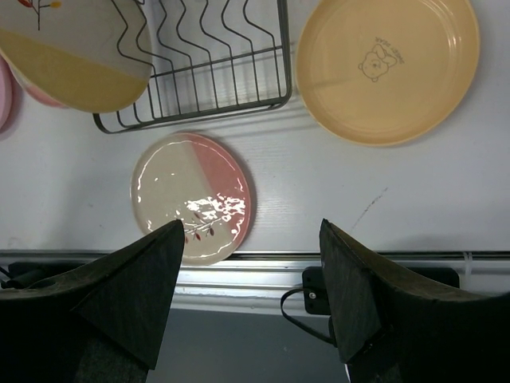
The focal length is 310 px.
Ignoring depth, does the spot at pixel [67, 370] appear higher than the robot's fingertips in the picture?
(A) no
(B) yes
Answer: A
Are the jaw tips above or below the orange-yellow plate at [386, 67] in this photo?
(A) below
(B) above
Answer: A
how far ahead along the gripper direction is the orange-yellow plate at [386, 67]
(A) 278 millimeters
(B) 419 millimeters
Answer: A
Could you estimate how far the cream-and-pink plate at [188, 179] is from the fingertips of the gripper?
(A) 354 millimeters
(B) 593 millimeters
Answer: A
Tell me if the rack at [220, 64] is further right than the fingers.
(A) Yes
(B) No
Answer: B
